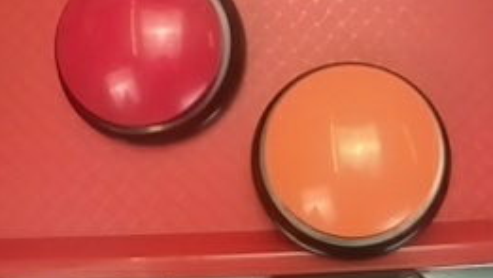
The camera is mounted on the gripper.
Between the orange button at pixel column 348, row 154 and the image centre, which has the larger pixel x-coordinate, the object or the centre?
The object
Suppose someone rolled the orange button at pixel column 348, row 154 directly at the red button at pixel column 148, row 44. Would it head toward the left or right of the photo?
Left
